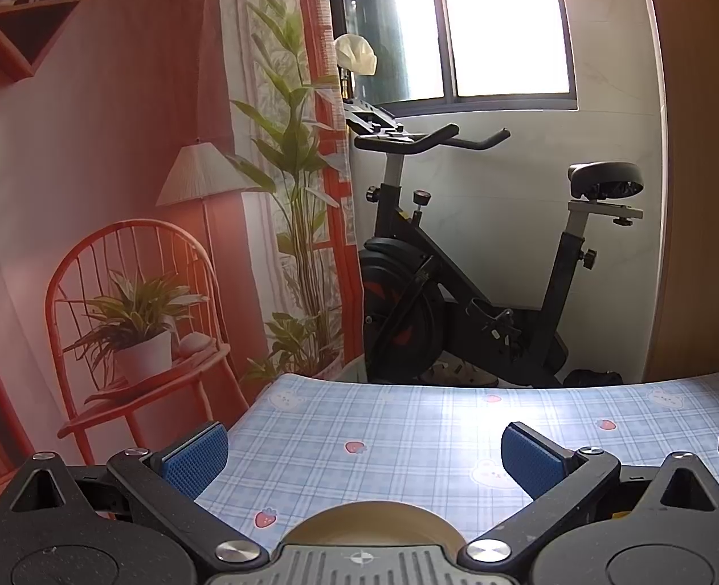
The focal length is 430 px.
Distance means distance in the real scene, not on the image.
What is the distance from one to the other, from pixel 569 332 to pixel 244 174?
119.3cm

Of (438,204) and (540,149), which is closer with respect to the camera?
(540,149)

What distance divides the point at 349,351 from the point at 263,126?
2.480 feet

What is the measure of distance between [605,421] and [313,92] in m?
1.089

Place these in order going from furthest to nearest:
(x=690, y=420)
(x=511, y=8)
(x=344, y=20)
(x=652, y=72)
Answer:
1. (x=344, y=20)
2. (x=511, y=8)
3. (x=652, y=72)
4. (x=690, y=420)

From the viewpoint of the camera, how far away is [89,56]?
0.640 m

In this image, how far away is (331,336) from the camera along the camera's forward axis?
1.305 m

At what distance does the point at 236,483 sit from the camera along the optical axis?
48.5 cm

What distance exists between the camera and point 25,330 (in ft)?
2.055

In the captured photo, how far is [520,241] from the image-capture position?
1437 mm

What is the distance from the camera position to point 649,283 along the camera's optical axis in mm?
1164

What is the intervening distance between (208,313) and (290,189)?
0.399 metres

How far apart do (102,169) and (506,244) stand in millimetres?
1292

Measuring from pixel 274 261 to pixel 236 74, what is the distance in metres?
0.505

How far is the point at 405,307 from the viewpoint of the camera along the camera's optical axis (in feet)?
4.600

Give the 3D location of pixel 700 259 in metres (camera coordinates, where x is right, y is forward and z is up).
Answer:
(0.605, 0.577, 0.072)

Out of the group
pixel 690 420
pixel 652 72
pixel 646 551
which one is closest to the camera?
pixel 646 551

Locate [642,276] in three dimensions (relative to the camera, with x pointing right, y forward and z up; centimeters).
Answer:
(92.6, 117.5, 6.8)

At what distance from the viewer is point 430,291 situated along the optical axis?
4.445ft

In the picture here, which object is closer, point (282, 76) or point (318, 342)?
point (282, 76)

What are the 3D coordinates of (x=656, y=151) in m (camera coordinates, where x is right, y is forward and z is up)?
(0.923, 1.044, 0.461)

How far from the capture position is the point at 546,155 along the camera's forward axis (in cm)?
127.5

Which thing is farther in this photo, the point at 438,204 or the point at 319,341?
the point at 438,204
